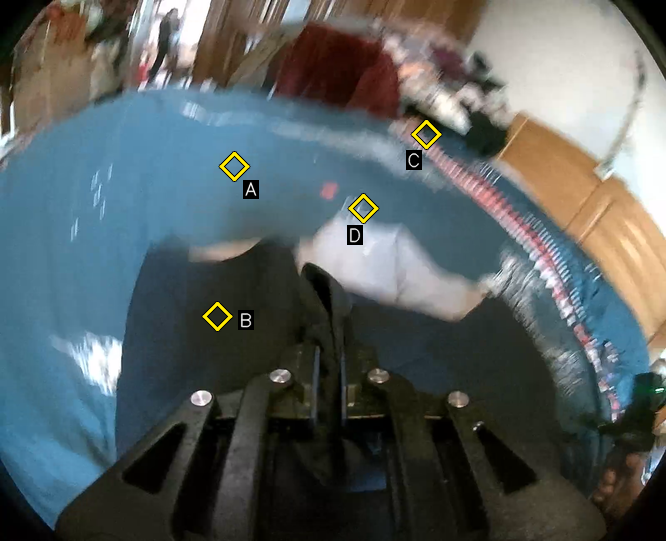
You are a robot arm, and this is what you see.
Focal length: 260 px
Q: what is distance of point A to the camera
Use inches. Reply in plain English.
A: Somewhere near 13.5 inches.
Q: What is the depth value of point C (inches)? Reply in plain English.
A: 41.8 inches.
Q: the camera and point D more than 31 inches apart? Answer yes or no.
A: no
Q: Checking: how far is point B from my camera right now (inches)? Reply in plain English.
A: 7.1 inches from the camera.
